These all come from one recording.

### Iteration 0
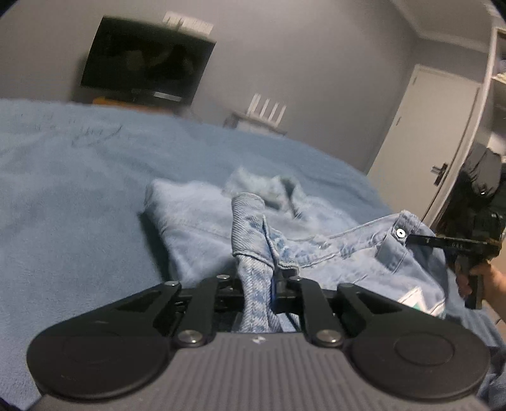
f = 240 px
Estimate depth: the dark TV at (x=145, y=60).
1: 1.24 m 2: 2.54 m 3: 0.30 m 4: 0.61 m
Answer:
1
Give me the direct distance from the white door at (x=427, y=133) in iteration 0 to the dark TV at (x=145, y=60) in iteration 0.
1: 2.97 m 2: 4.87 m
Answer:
1
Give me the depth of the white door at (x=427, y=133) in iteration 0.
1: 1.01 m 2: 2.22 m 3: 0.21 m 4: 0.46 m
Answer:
2

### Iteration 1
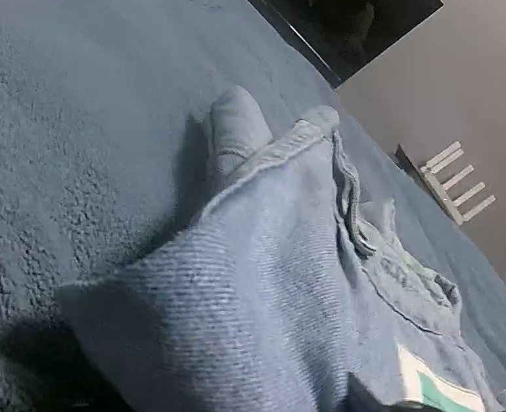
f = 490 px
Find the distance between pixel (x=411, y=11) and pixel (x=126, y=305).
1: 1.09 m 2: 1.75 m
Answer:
2
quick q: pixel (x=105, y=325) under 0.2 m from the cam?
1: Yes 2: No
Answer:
1
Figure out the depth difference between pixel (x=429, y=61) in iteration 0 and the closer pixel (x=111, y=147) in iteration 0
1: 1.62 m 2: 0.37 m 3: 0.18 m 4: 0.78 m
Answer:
1
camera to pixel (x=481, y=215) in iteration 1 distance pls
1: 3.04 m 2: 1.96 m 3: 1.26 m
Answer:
2
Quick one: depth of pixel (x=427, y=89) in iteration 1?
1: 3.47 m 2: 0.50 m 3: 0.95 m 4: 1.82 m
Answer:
4
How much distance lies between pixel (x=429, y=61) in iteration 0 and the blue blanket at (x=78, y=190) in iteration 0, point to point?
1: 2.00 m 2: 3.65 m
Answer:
2
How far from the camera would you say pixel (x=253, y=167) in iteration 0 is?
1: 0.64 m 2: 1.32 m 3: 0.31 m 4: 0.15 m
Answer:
1
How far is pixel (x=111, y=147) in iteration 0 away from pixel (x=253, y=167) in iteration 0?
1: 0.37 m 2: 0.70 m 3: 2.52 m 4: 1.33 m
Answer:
1
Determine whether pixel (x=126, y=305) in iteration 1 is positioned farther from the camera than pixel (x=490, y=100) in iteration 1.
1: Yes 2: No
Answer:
2
